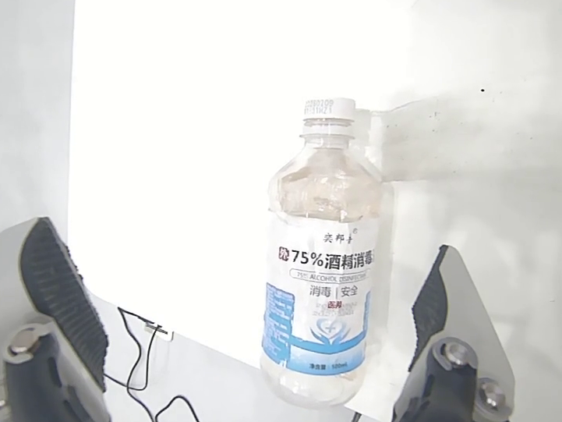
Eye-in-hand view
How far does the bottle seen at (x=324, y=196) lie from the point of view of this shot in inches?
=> 7.7
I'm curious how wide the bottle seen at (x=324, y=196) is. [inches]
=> 2.4
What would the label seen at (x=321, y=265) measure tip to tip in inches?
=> 3.5
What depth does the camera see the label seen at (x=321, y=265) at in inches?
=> 7.9
